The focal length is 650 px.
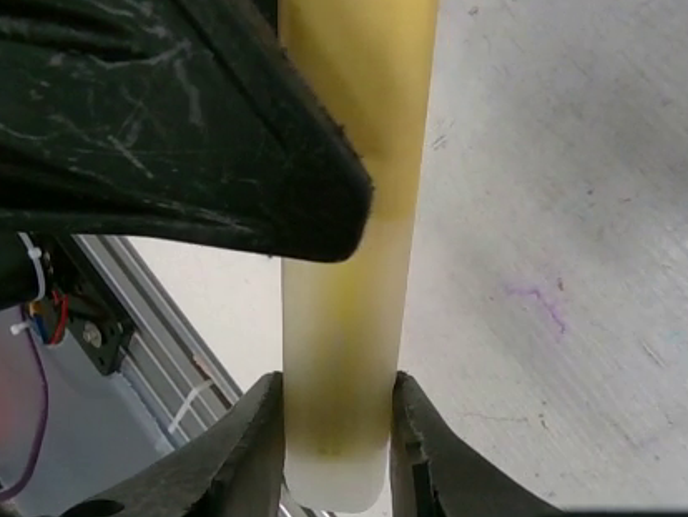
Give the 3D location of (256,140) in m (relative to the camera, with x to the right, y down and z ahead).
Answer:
(-0.010, -0.014, 0.079)

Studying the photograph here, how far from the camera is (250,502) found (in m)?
0.094

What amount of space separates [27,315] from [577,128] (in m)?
0.482

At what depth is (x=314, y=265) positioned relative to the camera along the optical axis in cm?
11.6

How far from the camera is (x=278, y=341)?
33.8cm

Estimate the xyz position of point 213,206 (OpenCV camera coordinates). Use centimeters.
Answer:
(-1.6, -0.6, 8.4)

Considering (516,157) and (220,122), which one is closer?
(220,122)

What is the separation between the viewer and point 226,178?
0.268ft

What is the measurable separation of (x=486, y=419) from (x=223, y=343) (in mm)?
168

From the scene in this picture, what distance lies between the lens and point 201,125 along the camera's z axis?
7.8 cm

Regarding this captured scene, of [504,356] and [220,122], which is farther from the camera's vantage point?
[504,356]

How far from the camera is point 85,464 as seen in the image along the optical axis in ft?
1.914

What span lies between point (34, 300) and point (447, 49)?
367mm

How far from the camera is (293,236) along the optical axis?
0.087 m

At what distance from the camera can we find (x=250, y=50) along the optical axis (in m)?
0.073

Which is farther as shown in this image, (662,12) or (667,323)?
(667,323)

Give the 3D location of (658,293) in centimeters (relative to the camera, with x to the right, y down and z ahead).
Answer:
(9.9, 1.1, 20.1)

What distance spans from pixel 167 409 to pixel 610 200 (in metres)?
0.343

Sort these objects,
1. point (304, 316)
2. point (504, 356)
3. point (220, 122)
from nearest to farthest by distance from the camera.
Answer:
point (220, 122)
point (304, 316)
point (504, 356)

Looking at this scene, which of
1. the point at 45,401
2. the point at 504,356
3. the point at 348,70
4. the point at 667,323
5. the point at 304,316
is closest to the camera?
the point at 348,70

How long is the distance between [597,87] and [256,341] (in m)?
0.218

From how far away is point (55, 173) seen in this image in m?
0.081

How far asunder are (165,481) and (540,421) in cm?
19.1
